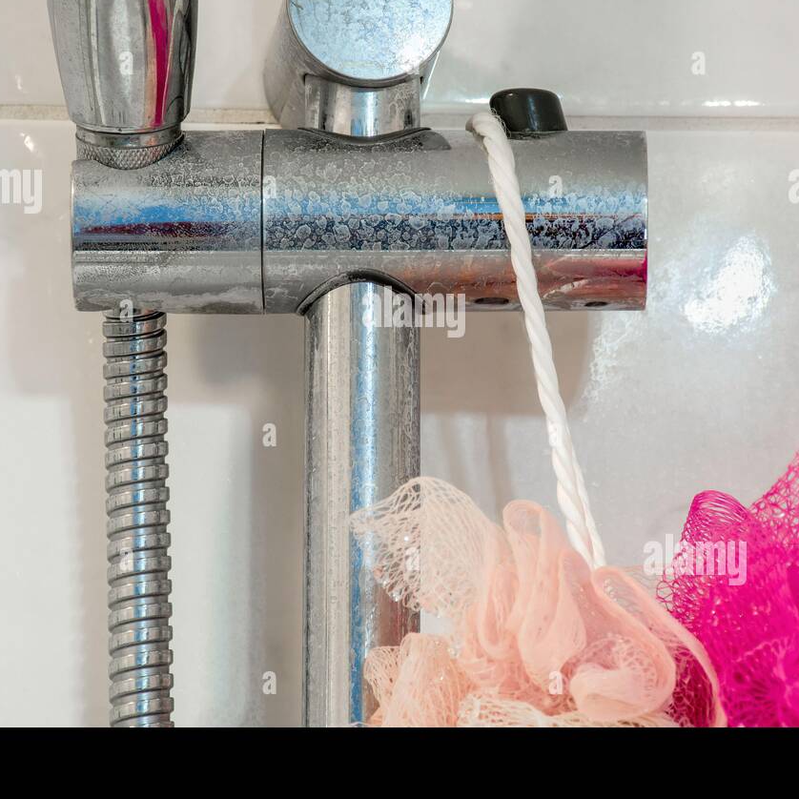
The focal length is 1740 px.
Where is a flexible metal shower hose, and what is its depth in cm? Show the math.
Location: (137, 521)
Edges: (133, 317), (141, 726)
Apparent span = √((141 − 133)² + (726 − 317)²) = 409 px
Physical span ≈ 9.8 cm
Distance from the camera = focal length × physical span / apparent span = 1740 × 9.8 / 409 = 41.7 cm
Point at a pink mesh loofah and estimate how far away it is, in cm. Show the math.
Location: (522, 626)
Edges: (356, 532), (720, 710)
Apparent span = √((720 − 356)² + (710 − 532)²) = 405 px
Physical span ≈ 7.7 cm
Distance from the camera = focal length × physical span / apparent span = 1740 × 7.7 / 405 = 33.1 cm
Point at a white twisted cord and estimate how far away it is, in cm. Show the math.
Location: (538, 340)
Edges: (486, 113), (594, 567)
Apparent span = √((594 − 486)² + (567 − 113)²) = 467 px
Physical span ≈ 10.3 cm
Distance from the camera = focal length × physical span / apparent span = 1740 × 10.3 / 467 = 38.4 cm
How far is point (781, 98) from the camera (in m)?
0.476
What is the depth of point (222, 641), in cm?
46.0
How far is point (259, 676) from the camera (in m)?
0.459
